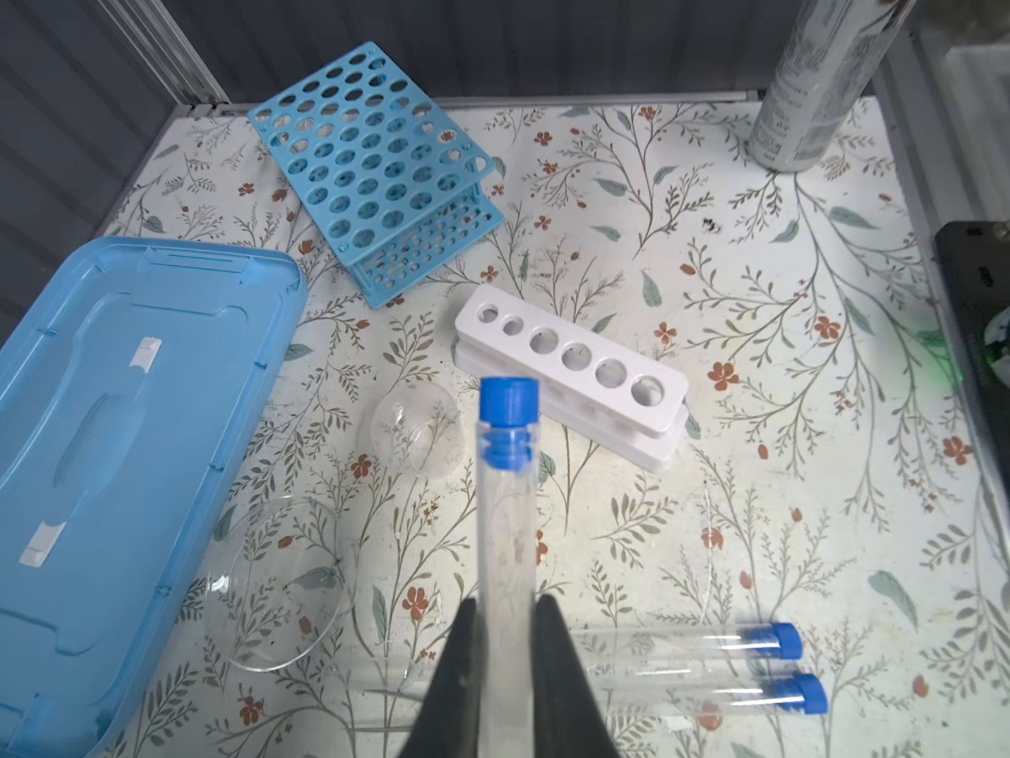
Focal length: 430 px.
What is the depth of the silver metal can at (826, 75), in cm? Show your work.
Actual size: about 5.8 cm
Edges: (784, 49), (860, 96)
Apparent size = sqrt((860 - 784)^2 + (96 - 49)^2) = 89 px
Depth = focal length * actual size / apparent size = 430 * 5.8 / 89 = 28.0 cm
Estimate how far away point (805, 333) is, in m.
0.286
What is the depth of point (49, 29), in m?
0.401
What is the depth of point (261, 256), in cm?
36.5
